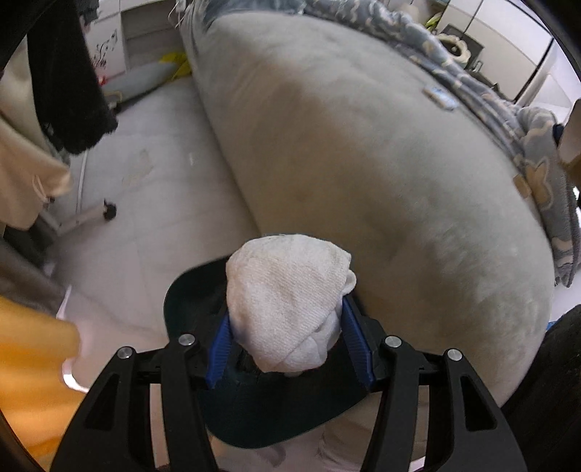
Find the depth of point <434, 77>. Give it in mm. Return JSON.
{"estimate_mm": 440}

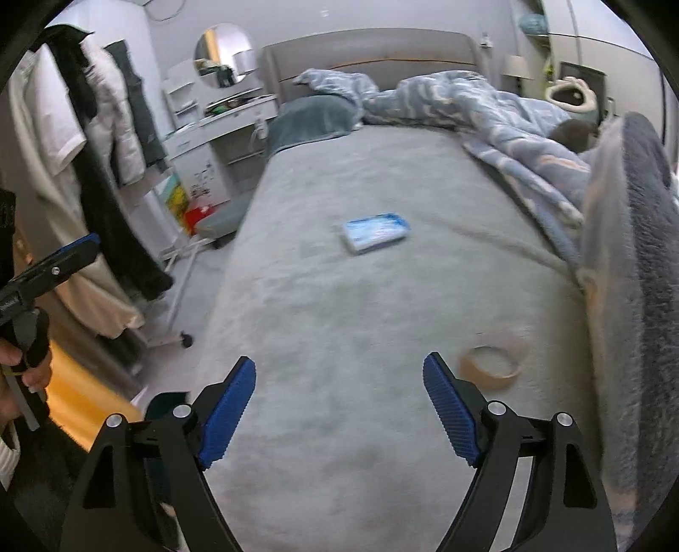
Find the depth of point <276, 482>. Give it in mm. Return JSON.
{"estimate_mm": 143}

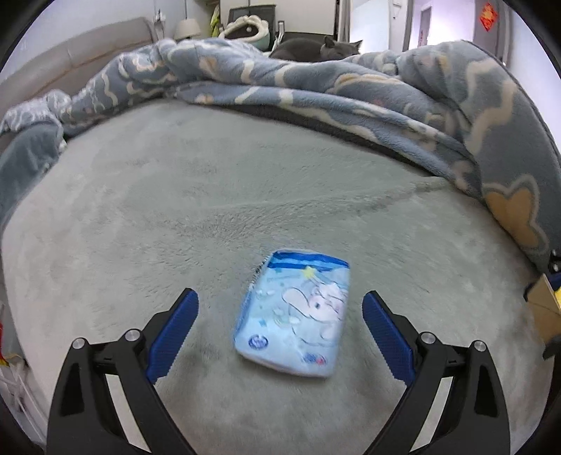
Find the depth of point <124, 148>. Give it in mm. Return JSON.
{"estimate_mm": 288}

